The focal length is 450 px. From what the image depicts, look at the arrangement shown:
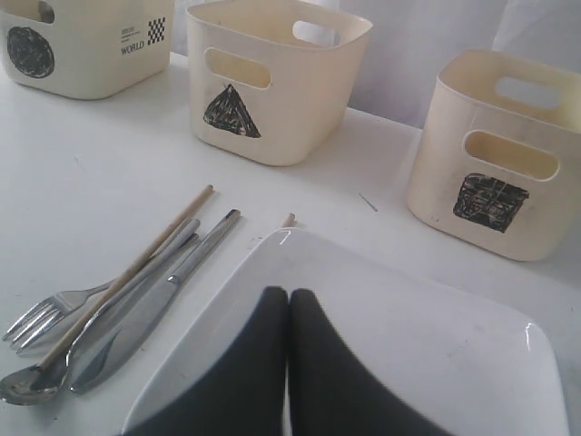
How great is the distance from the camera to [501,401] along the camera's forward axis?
31.0 cm

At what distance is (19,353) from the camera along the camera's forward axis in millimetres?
294

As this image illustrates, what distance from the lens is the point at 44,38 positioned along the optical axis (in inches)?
21.53

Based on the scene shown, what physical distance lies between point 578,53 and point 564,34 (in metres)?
0.037

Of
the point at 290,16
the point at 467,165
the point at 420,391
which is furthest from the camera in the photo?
the point at 290,16

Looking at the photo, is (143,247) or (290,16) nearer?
(143,247)

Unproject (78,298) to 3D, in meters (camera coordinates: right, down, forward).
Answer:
(-0.157, 0.073, 0.336)

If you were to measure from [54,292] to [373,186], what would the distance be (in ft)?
1.144

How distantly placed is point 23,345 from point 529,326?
0.379m

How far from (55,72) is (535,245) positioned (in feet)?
1.954

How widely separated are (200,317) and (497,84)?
502 mm

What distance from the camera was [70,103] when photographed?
23.87 inches

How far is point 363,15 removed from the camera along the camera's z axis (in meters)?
0.739

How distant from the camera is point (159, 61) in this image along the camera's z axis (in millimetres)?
729

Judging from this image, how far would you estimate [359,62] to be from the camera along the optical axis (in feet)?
1.967

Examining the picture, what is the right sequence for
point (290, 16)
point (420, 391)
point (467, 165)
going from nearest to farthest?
point (420, 391)
point (467, 165)
point (290, 16)

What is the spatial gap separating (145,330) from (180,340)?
2.8 cm

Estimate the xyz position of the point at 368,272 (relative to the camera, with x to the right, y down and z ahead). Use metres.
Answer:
(0.070, 0.064, 0.397)

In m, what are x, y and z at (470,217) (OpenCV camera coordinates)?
(0.183, 0.017, 0.453)

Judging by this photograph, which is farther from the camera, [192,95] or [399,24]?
[399,24]

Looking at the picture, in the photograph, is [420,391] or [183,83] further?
[183,83]

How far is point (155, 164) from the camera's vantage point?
510 mm

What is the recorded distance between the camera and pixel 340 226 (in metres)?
0.458
